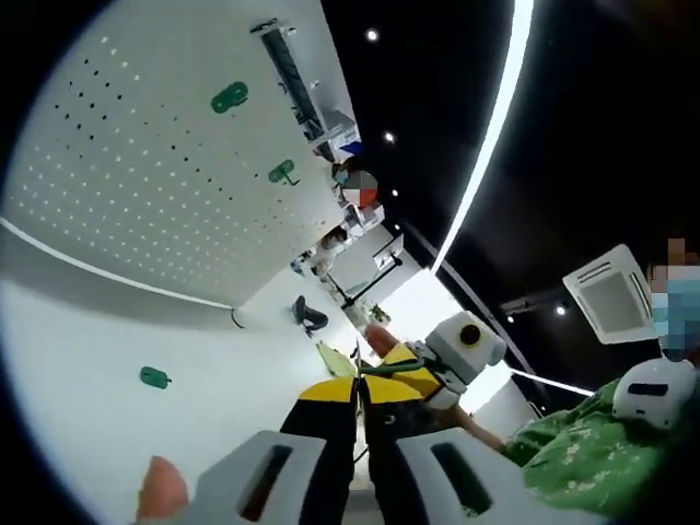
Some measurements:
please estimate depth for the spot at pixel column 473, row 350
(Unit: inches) Around 8.3 inches
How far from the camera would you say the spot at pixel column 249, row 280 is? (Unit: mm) Around 493 millimetres
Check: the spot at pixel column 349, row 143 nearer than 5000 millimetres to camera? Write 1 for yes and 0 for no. 1
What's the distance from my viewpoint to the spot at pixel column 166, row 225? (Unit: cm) Around 24.4 centimetres
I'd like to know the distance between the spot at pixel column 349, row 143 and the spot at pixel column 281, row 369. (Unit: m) Around 3.022 metres
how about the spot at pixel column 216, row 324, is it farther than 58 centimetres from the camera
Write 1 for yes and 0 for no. 0
